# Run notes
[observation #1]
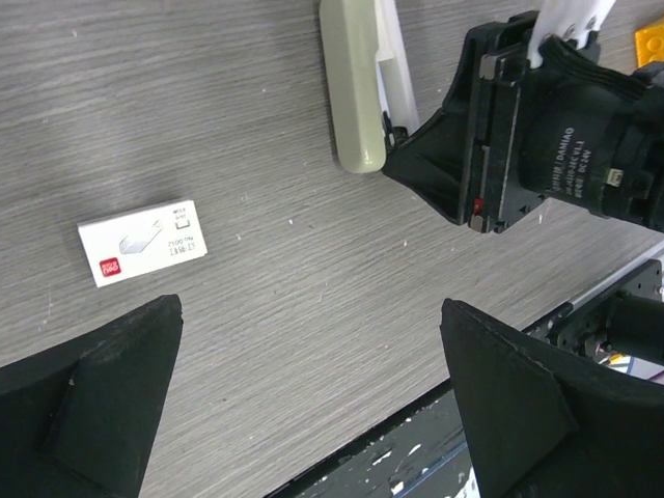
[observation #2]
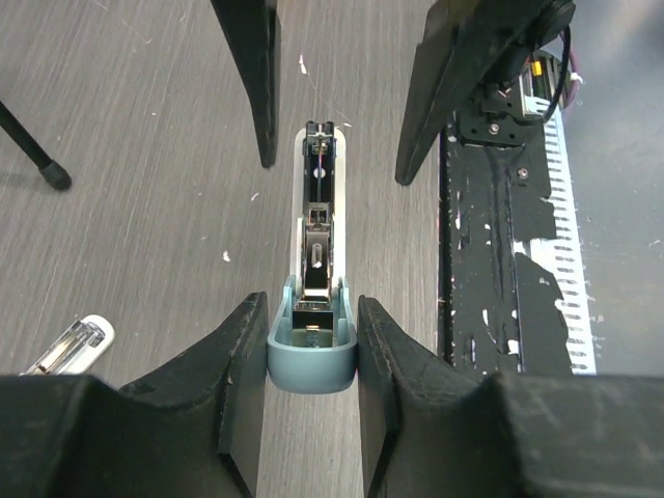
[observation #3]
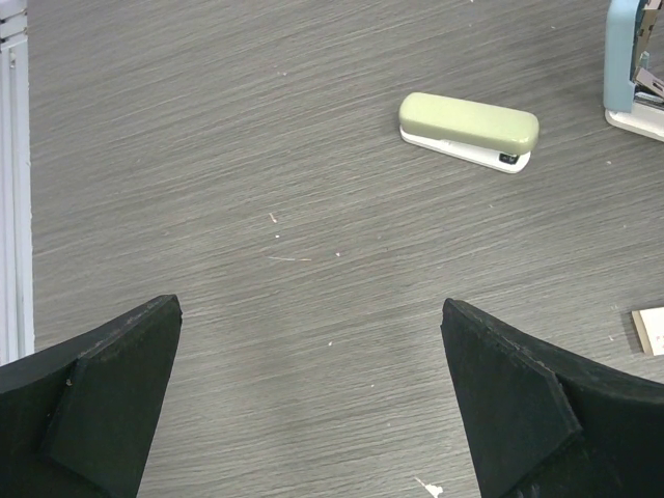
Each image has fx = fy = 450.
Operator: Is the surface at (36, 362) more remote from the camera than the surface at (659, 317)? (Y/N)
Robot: N.
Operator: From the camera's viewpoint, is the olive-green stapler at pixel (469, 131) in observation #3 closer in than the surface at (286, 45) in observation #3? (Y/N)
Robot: Y.
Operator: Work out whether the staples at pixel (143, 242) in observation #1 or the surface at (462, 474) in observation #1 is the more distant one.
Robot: The surface at (462, 474) in observation #1.
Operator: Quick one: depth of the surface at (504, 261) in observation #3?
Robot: Approximately 35.0 centimetres.
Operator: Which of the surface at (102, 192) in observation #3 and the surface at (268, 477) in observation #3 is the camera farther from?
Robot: The surface at (102, 192) in observation #3.
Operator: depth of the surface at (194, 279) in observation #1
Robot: Approximately 25.1 centimetres.
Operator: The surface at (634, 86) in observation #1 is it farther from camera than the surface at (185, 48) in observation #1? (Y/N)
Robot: N.
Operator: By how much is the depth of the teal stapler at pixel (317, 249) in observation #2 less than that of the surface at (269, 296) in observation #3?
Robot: 21.7 centimetres.
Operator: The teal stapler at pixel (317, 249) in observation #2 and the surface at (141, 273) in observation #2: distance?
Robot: Approximately 27.5 centimetres.
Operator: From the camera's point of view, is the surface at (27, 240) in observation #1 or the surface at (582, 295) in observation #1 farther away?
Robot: The surface at (582, 295) in observation #1.
